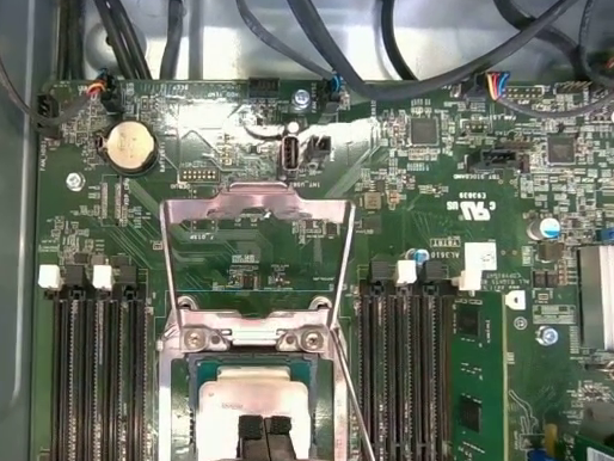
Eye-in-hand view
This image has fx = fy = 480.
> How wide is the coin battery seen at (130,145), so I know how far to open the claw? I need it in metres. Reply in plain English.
For the coin battery seen at (130,145), the width is 0.022 m.
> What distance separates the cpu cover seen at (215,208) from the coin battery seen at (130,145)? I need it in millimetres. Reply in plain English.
Going straight from the cpu cover seen at (215,208) to the coin battery seen at (130,145) covers 44 mm.
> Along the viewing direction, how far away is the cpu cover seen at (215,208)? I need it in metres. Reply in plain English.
Relative to the camera, the cpu cover seen at (215,208) sits at a depth of 0.187 m.
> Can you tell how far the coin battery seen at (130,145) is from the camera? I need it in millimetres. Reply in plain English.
In camera coordinates, the coin battery seen at (130,145) has a depth of 193 mm.
